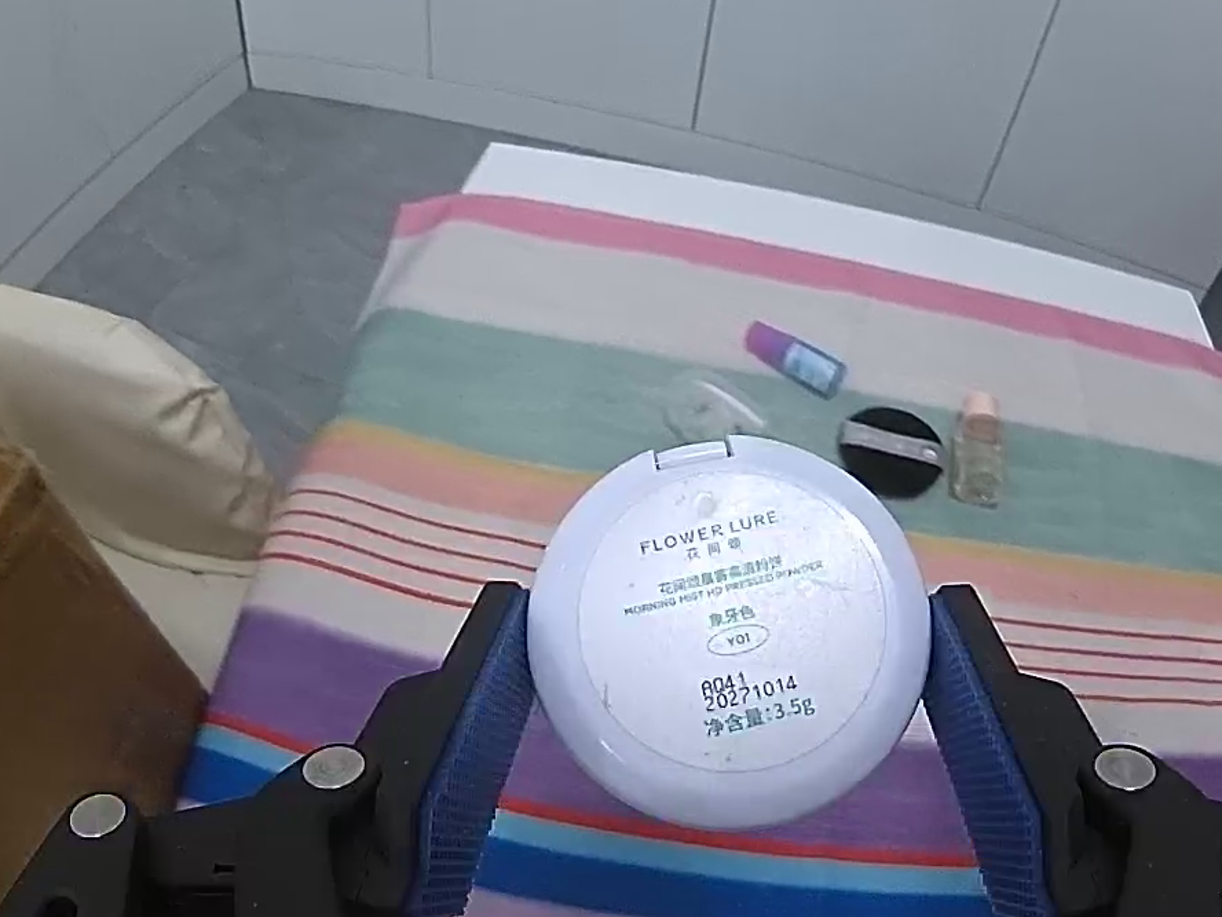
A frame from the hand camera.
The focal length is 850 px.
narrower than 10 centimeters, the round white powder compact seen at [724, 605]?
Yes.

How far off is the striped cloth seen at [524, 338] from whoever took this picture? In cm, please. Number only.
44.7

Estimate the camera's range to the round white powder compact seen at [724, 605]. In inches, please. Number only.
4.3

